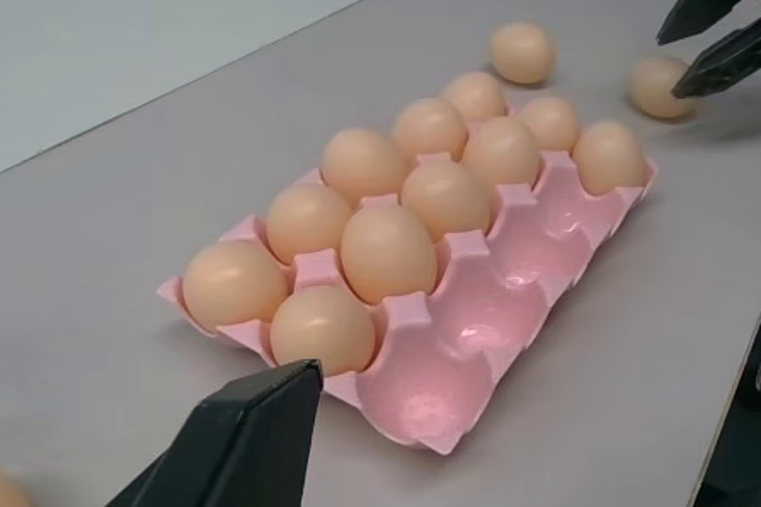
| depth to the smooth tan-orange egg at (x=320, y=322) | 23.5 cm |
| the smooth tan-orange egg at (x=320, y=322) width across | 3.6 cm |
